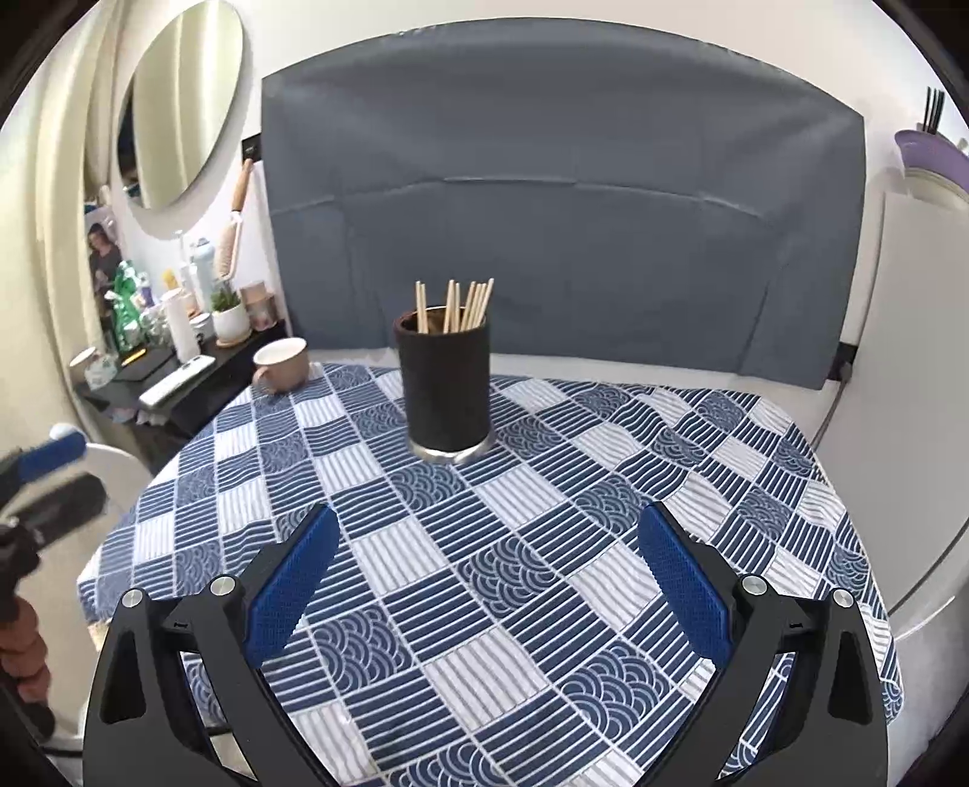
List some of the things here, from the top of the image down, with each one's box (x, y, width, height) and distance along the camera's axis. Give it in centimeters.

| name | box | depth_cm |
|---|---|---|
| gray cloth cover | [262, 19, 603, 369] | 48.1 |
| white cylindrical bottle | [162, 288, 38, 76] | 57.7 |
| white plant pot | [212, 303, 38, 40] | 60.5 |
| black cylindrical holder | [394, 312, 100, 152] | 39.3 |
| beige mug | [253, 337, 56, 57] | 55.4 |
| blue patterned tablecloth | [79, 364, 823, 423] | 27.9 |

